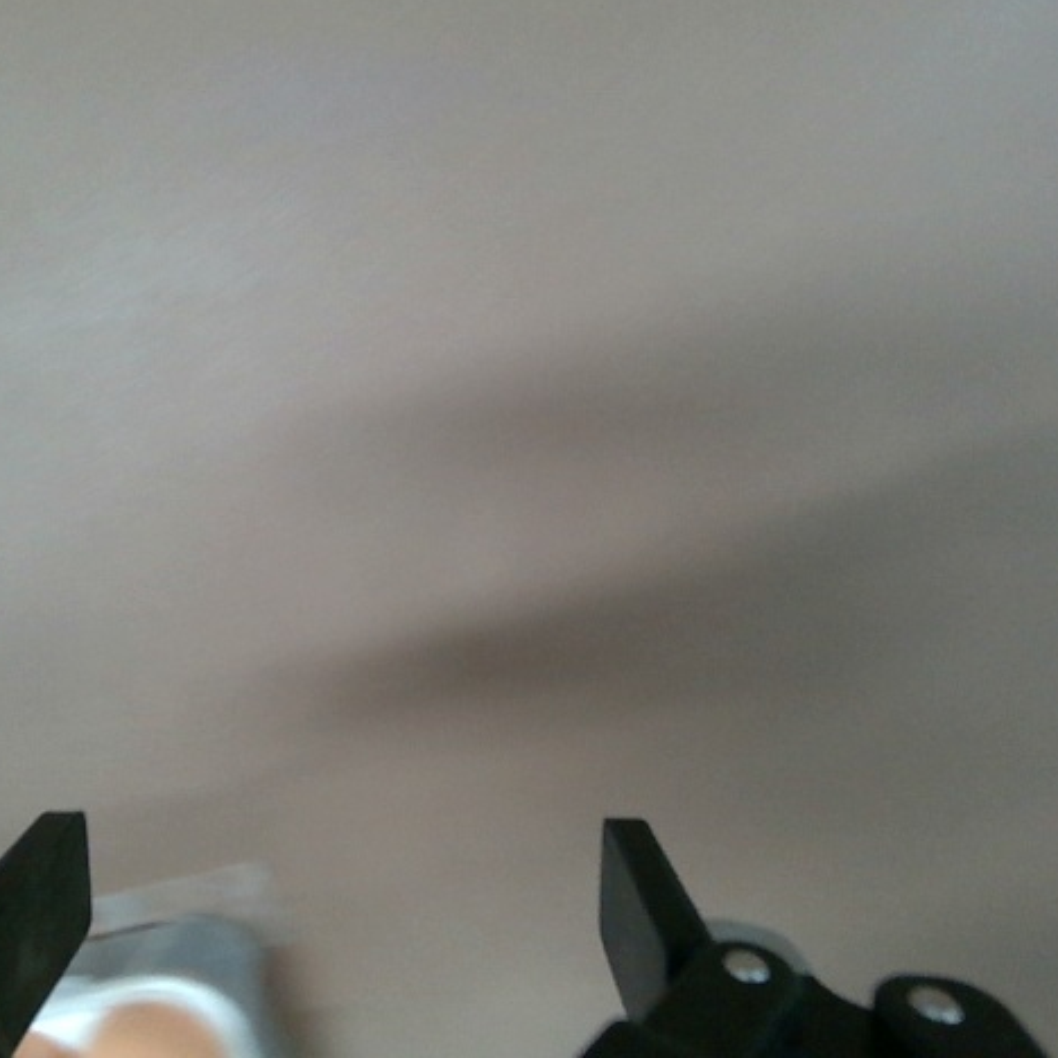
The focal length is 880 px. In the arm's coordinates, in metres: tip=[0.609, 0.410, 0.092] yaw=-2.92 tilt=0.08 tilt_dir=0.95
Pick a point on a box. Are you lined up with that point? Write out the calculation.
Box: pixel (168, 986)
Where the gripper would land: (390, 664)
Error right in the image ≈ -0.063 m
Error up in the image ≈ -0.087 m
Image right, in the arm's axes = (cos(yaw), sin(yaw)) = (cos(-2.92), sin(-2.92)) = (-0.976, -0.220)
Image up, in the arm's axes = (-sin(yaw), cos(yaw)) = (0.220, -0.976)
Move = error right × image right + error up × image up = -0.063 × (-0.976, -0.220) + (-0.087) × (0.220, -0.976) = (0.042, 0.099) m
Target = tip + move = (0.609, 0.410) + (0.042, 0.099) = (0.651, 0.509) m
Distance to move = √(0.042² + 0.099²) = 0.108 m
Lined up (within 0.02 m)? 0.108 ≥ 0.02, so no
